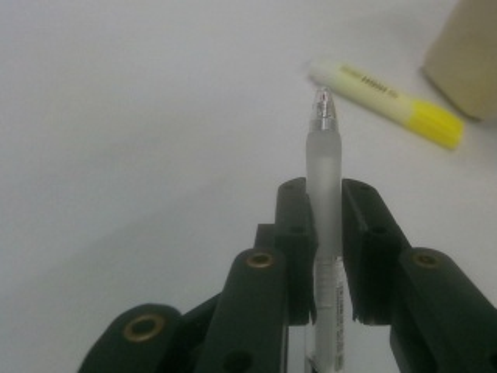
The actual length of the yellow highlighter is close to 11.9 cm.
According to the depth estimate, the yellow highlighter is 24.0 cm from the camera.
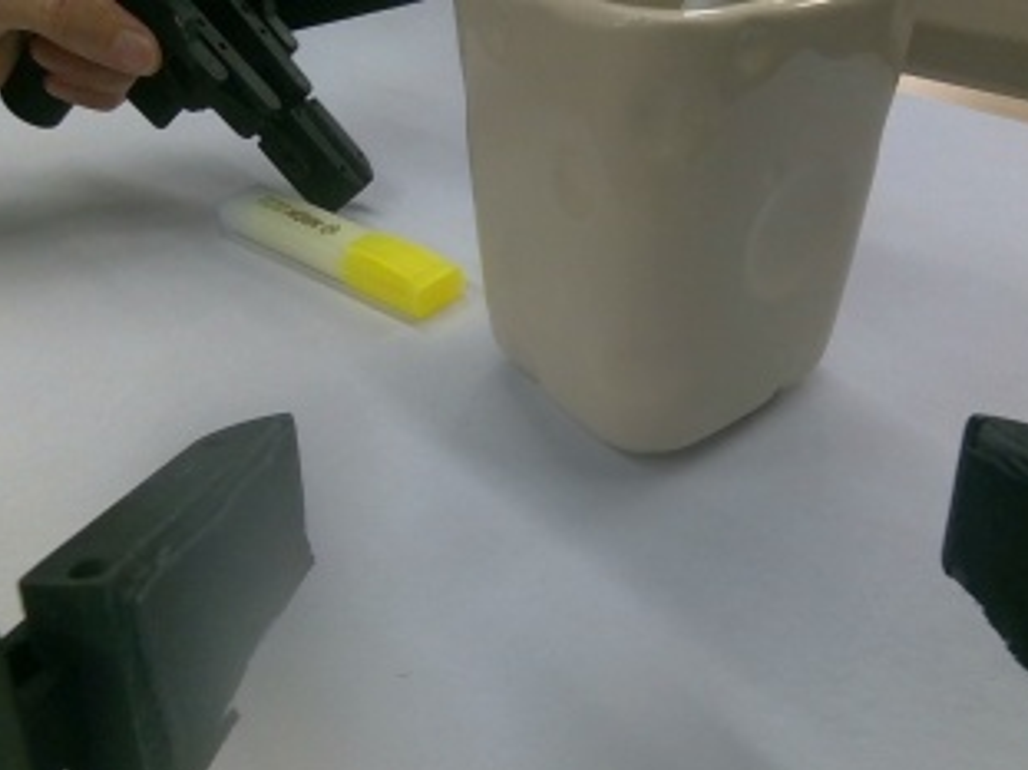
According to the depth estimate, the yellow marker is 24.1 cm from the camera.
